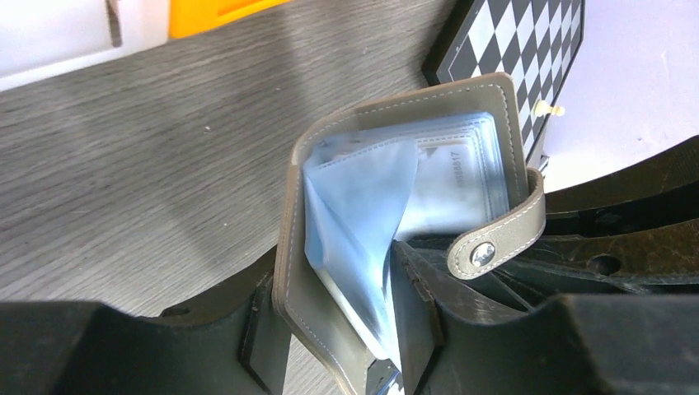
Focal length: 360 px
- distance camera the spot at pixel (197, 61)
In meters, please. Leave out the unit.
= 0.155
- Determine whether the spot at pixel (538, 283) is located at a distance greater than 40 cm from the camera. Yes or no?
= no
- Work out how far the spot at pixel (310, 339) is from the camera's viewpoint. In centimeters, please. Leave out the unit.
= 10.6
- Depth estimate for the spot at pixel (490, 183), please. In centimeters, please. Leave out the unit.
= 13.2
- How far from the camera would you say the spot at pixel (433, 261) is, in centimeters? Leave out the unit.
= 15.6
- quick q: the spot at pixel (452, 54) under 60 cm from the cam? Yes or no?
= yes
